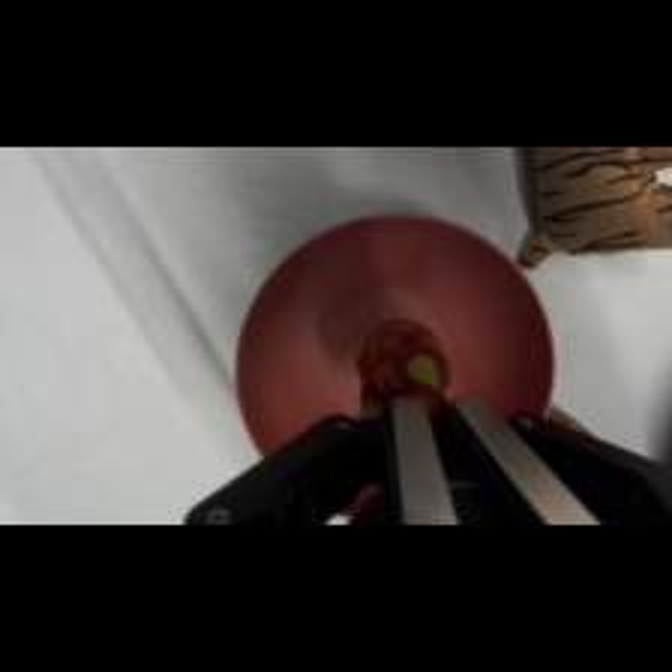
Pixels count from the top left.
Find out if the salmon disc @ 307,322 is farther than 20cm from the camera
yep
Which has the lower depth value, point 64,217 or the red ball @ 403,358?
red ball @ 403,358
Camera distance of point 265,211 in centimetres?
24.0
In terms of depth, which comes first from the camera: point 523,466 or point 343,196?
point 523,466
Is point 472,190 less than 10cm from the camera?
nope
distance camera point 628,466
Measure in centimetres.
8.6
